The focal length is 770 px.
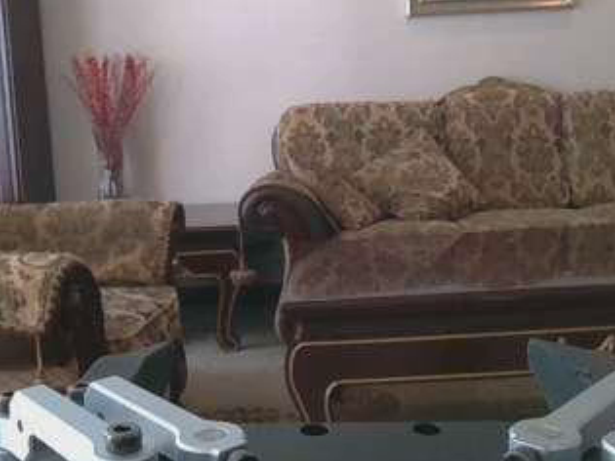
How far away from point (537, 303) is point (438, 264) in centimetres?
35.8

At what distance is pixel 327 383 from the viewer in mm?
1761

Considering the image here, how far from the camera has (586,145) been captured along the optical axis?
338.3 cm

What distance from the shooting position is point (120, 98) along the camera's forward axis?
11.906 ft

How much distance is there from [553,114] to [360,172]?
927 mm

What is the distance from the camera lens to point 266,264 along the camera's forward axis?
3403 mm

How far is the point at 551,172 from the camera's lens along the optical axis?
340.3cm

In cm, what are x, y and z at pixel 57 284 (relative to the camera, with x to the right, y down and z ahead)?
(-45.9, 9.8, 142.8)

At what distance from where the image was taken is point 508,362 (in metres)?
1.75

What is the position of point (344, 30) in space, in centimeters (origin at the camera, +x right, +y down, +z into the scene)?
(17.9, -96.5, 366.2)

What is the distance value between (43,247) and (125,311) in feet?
1.78

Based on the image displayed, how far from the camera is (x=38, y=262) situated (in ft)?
4.81

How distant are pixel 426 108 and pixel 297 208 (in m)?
0.93

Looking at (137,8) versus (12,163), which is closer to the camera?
(12,163)

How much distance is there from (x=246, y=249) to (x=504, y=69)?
1604 millimetres

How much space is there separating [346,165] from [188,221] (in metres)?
0.75

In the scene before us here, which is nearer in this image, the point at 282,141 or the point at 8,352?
the point at 8,352

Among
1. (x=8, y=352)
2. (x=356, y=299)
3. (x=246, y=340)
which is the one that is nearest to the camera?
(x=8, y=352)

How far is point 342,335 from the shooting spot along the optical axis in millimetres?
1739

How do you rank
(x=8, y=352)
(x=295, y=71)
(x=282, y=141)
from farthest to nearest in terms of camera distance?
(x=295, y=71), (x=282, y=141), (x=8, y=352)

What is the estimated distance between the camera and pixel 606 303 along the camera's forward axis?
67.04 inches

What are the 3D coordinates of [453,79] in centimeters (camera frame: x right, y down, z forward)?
(70.9, -73.3, 368.5)

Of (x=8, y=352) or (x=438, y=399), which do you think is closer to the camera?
(x=8, y=352)
